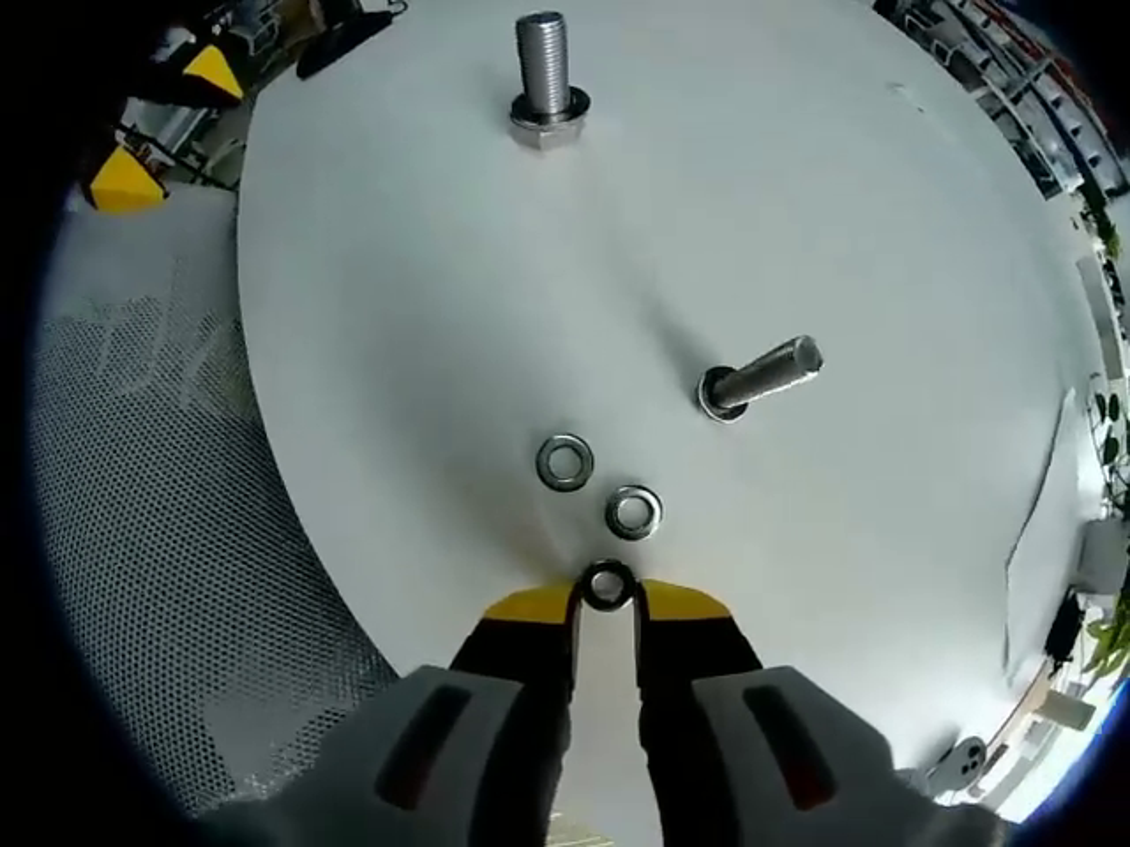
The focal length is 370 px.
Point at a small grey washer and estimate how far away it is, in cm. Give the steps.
Pixel: (558, 442)
Edges: (535, 463), (594, 463)
Span in the image = 594 - 535 = 59 px
Real span ≈ 2.0 cm
Distance from the camera = focal length · real span / span in the image = 370 · 2.0 / 59 = 12.5 cm
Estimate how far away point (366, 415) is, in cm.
12.6
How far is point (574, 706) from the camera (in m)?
0.119
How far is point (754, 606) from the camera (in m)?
0.123
